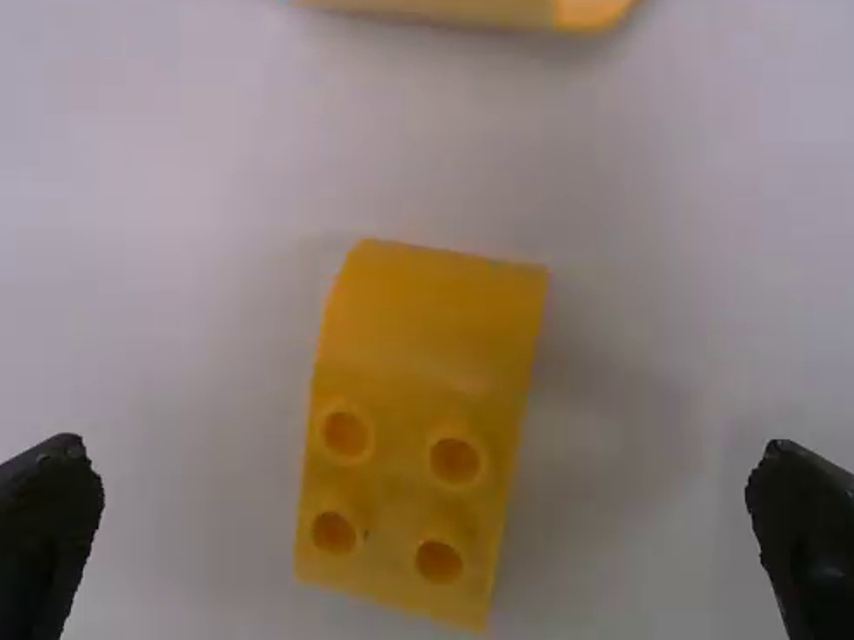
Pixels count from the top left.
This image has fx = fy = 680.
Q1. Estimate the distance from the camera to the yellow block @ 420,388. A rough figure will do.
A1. ~4 inches

